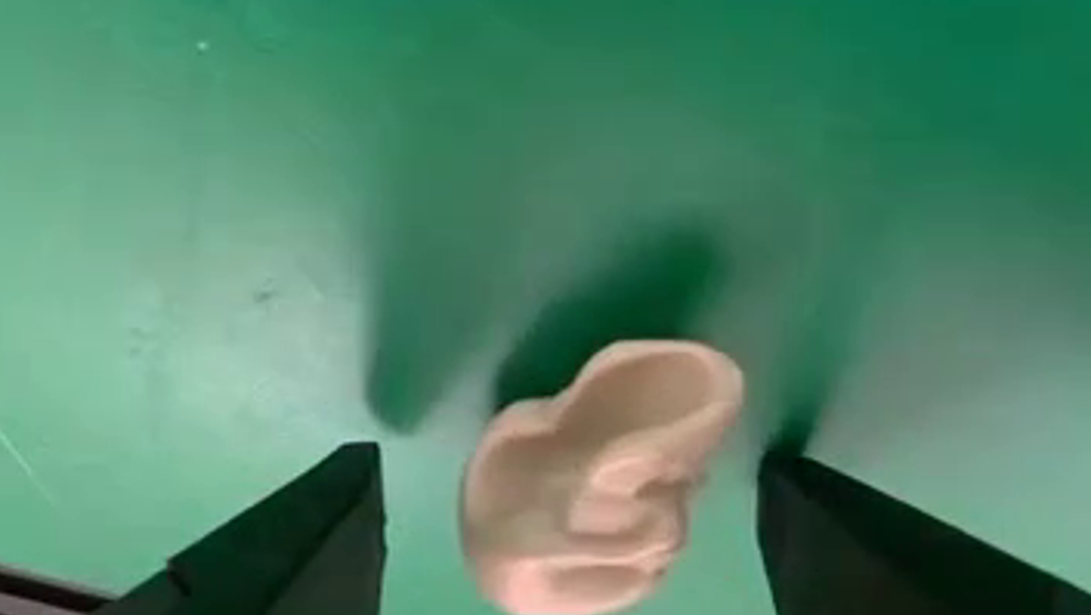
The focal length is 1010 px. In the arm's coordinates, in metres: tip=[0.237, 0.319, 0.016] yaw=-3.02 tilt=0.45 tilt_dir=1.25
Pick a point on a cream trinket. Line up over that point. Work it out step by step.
Cream trinket: at (601, 477)
Going straight down, the gripper lands at: (585, 490)
Gap right in the image ≈ 0.002 m
Gap up in the image ≈ 0.016 m
Image right, in the arm's axes = (cos(yaw), sin(yaw)) = (cos(-3.02), sin(-3.02)) = (-0.993, -0.121)
Image up, in the arm's axes = (-sin(yaw), cos(yaw)) = (0.121, -0.993)
Move = gap right × image right + gap up × image up = 0.002 × (-0.993, -0.121) + 0.016 × (0.121, -0.993) = (0.000, -0.016) m
Target = tip + move = (0.237, 0.319) + (0.000, -0.016) = (0.237, 0.303) m
Length of the move = √(0.000² + (-0.016)²) = 0.016 m
Lined up before moving (within 0.02 m)? 0.016 < 0.02, so yes
